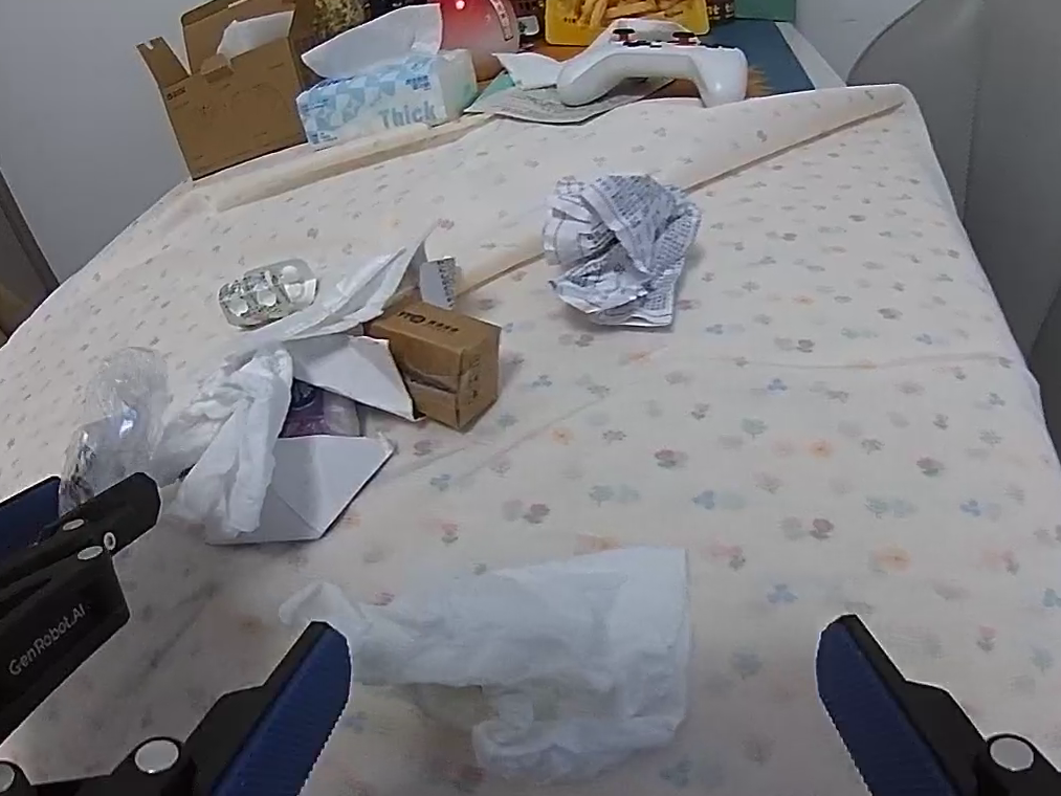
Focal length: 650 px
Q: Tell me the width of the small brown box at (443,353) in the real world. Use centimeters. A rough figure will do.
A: 4 centimeters or so.
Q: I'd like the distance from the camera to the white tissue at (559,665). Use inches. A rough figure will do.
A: It's roughly 6 inches from the lens.
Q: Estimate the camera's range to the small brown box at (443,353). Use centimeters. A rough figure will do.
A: It's roughly 21 centimeters from the lens.
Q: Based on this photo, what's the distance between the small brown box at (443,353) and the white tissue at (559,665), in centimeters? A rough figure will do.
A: Close to 12 centimeters.
